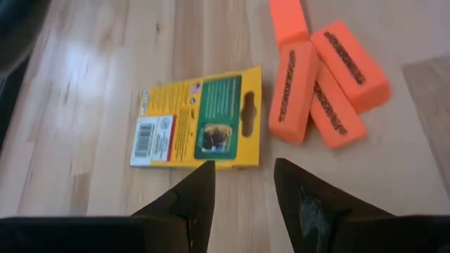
> Which is nearer in depth, the eraser seen at (338, 122) or the yellow crayon box seen at (193, 130)?
(A) the yellow crayon box
(B) the eraser
(B)
> Before I go further, how long is the orange stub seen at (361, 79)?
(A) 5.9cm
(B) 10.5cm
(A)
> Let me know the depth of the orange stub seen at (361, 79).
(A) 37.4cm
(B) 12.8cm
(C) 21.8cm
(D) 7.5cm
(B)
